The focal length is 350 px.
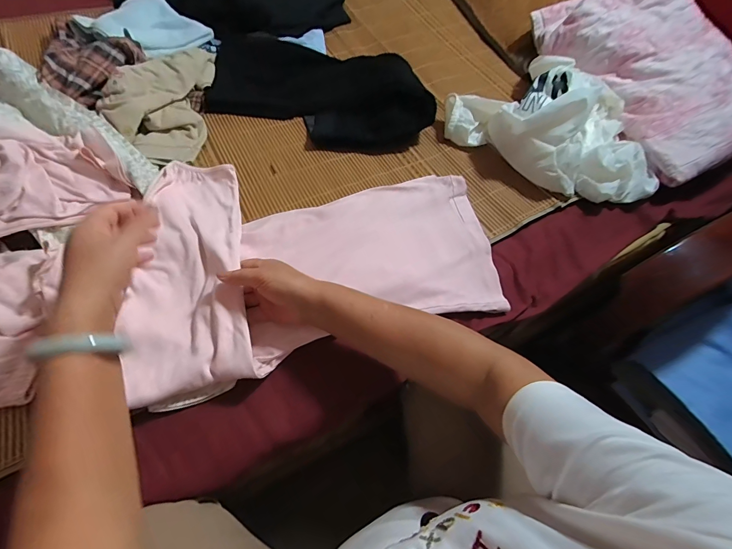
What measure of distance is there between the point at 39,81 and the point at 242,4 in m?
0.453

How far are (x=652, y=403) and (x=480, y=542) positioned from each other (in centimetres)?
45.5

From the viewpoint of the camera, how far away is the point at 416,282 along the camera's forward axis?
520 mm

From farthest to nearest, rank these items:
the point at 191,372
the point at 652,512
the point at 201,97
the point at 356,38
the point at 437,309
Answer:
the point at 356,38 > the point at 201,97 > the point at 437,309 > the point at 191,372 > the point at 652,512

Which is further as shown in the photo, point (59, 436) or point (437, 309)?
point (437, 309)

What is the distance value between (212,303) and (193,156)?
1.070 ft

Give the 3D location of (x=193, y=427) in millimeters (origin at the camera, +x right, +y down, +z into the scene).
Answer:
(-201, 178, 403)

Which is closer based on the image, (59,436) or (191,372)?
(59,436)

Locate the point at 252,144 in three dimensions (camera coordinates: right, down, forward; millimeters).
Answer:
(-221, -254, 676)

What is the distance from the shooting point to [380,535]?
0.362 metres

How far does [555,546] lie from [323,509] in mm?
602

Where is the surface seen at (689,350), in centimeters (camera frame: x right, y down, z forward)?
(51.3, 12.0, 54.8)

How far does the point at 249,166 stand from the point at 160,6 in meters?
0.478

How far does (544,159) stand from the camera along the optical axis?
59.2 centimetres

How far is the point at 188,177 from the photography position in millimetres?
589

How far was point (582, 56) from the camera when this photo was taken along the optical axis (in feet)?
2.427

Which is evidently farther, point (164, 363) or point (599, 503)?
point (164, 363)

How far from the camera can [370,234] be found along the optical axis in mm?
555

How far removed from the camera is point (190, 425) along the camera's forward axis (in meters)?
0.403

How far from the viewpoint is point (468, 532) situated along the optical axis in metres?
0.277

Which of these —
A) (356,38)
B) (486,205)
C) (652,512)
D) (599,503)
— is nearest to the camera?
(652,512)

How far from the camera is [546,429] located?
0.290 metres

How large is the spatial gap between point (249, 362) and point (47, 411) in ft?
0.592
